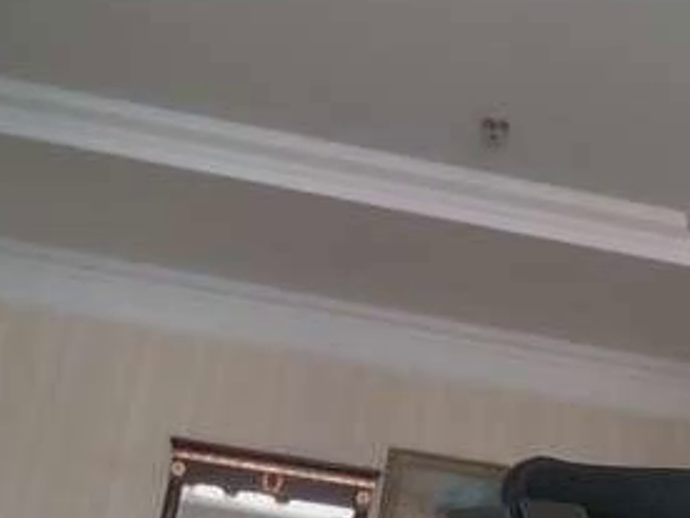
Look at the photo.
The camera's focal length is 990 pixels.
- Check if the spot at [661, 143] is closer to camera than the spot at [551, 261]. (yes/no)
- Yes.
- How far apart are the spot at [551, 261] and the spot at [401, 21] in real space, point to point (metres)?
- About 1.05 m.
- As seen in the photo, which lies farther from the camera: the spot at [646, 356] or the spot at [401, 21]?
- I'd go with the spot at [646, 356].
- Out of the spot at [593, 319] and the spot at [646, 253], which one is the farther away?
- The spot at [593, 319], by depth.
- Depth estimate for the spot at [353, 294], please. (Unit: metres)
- 3.51 m, roughly.
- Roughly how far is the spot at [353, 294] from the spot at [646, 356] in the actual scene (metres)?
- Roughly 1.13 m in a straight line.
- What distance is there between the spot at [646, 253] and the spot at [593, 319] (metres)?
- Estimated: 0.59 m.
